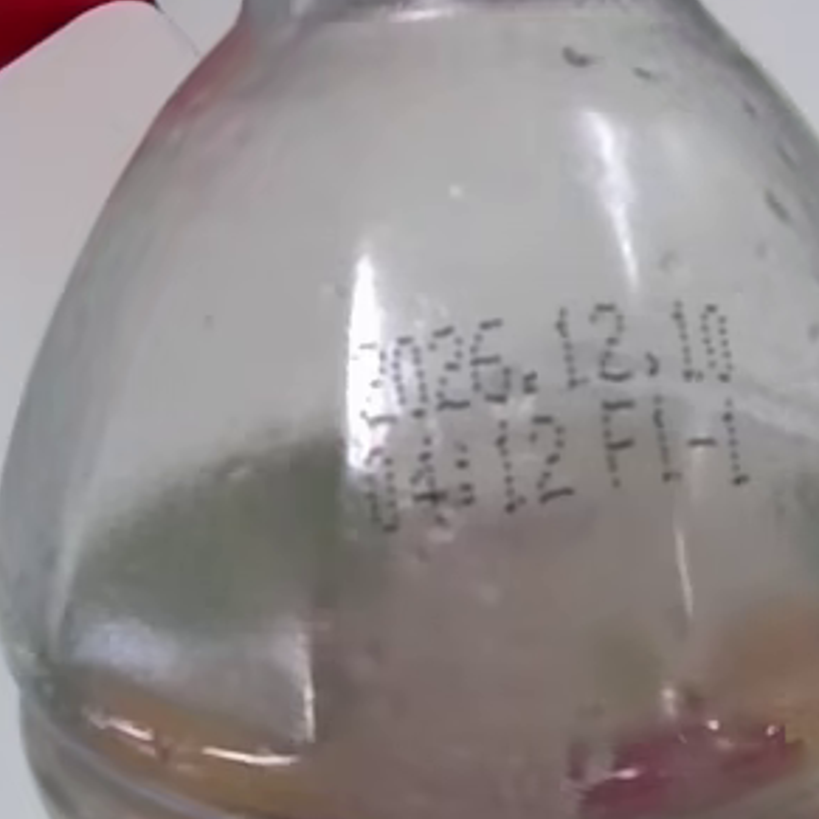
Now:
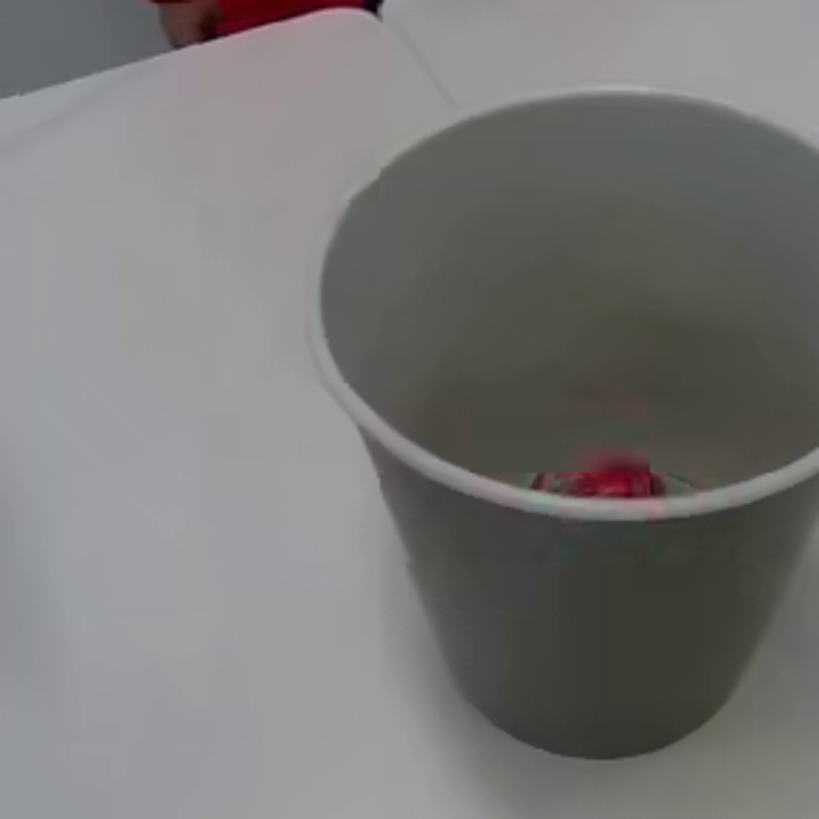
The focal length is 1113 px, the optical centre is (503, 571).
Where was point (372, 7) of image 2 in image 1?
out of view
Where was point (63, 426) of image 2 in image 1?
out of view
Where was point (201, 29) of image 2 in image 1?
out of view
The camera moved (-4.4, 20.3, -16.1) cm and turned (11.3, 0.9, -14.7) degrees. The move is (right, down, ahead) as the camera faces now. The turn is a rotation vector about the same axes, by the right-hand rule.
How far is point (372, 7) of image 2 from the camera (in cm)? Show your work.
Same point in image 1: out of view, so can't triangulate
Estimated depth ≈ 100.5 cm
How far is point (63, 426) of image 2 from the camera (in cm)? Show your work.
Same point in image 1: out of view, so can't triangulate
Estimated depth ≈ 62.3 cm
